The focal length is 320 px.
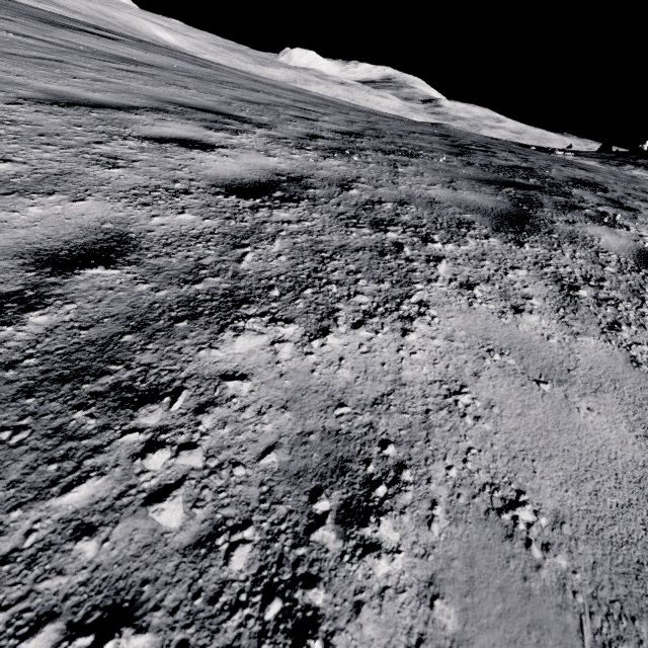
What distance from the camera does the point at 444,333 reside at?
1.42 metres

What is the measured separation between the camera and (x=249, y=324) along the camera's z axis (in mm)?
1247

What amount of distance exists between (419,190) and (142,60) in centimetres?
966

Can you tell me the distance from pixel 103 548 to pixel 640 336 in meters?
2.37

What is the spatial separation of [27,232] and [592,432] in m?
2.39

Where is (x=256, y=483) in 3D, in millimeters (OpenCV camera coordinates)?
(-169, 400, 813)

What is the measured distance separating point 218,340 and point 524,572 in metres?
1.08

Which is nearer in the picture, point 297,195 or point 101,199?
point 101,199

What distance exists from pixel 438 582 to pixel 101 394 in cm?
99

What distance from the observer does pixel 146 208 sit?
1.83 metres

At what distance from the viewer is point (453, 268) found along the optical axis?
1899 millimetres

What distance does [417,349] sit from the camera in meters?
1.30

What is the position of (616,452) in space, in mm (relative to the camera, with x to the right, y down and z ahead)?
(987, 433, 1095)

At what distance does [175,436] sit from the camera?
0.87 m

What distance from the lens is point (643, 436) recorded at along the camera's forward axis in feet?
3.83

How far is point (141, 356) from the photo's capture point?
1.05 metres

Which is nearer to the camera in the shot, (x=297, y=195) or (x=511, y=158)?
(x=297, y=195)

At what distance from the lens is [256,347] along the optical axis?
1.16 m

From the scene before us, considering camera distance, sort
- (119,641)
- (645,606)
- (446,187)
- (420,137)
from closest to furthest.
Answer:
(119,641) → (645,606) → (446,187) → (420,137)

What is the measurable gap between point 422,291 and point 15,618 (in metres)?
1.65

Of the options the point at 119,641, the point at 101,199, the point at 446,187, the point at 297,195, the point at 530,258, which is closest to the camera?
the point at 119,641

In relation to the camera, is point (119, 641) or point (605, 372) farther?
point (605, 372)

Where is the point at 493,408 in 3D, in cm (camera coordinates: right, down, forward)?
(60, 30, 114)
